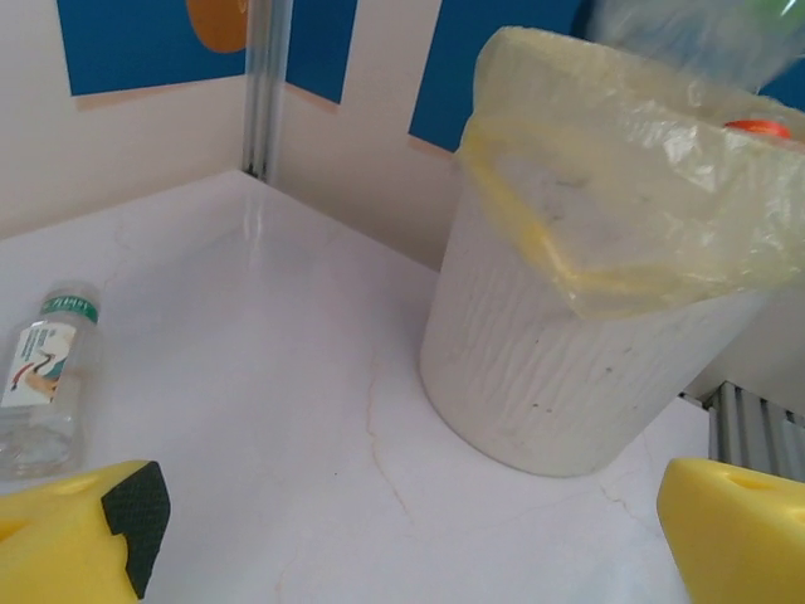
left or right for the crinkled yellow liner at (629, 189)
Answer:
Right, as far as I can tell.
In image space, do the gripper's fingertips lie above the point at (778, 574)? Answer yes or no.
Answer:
Yes.
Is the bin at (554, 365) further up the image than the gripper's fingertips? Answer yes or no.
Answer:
Yes.
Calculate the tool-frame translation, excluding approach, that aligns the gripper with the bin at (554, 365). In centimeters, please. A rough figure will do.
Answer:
Shift 10cm to the right and 12cm down.
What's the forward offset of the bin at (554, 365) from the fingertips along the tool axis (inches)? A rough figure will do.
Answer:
About 9in along the axis.
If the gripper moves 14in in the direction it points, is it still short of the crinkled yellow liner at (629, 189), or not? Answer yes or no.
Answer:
No.
